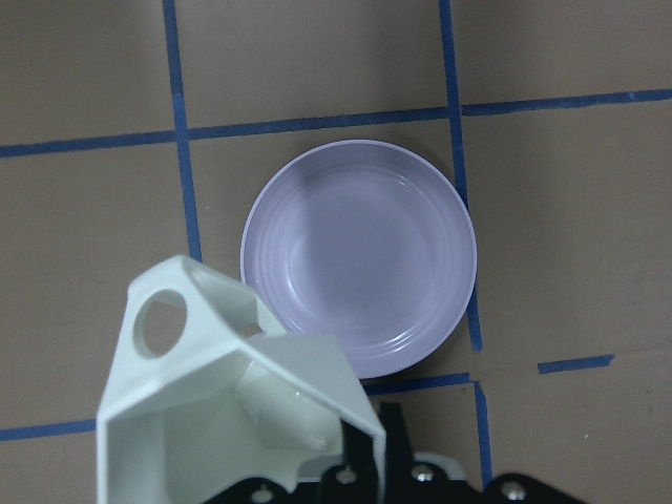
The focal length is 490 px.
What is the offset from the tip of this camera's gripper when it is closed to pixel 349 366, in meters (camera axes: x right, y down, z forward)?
(-0.009, -0.018, 0.010)

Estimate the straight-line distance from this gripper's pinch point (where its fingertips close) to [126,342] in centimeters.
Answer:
8.9

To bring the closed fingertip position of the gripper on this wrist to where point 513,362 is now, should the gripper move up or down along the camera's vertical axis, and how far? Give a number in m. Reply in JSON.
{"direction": "down", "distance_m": 0.043}

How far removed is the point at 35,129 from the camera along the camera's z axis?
405mm

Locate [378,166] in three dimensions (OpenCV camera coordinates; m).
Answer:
(0.032, -0.072, 0.410)

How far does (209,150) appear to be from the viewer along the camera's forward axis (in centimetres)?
41.5

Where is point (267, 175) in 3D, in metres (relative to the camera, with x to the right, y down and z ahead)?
(-0.063, -0.065, 0.420)

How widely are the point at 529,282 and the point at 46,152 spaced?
1.425ft

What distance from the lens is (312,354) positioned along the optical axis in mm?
161

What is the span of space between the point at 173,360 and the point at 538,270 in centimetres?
37.6

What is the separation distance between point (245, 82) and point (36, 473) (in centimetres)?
38.1

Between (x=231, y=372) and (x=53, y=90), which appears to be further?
(x=53, y=90)

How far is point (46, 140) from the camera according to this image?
0.406m

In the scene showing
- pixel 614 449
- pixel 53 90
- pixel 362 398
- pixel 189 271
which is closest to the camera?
pixel 362 398

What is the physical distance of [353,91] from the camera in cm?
42.2

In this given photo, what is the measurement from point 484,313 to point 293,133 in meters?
0.233

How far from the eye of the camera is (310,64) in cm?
41.8

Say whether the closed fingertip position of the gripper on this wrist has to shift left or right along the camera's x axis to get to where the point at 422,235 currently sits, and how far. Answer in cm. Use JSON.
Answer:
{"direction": "right", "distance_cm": 6.0}

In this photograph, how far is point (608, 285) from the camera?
44.7 centimetres

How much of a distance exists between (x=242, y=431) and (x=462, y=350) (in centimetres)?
29.4

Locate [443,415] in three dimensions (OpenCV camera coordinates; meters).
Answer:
(0.093, 0.149, 0.441)

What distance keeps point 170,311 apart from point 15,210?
15.4 centimetres

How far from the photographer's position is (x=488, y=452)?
0.445 m

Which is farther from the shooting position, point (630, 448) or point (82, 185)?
point (630, 448)

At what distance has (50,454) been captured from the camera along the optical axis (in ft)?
1.364

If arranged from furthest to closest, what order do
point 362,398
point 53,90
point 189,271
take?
point 53,90 → point 189,271 → point 362,398

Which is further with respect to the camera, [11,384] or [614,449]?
[614,449]
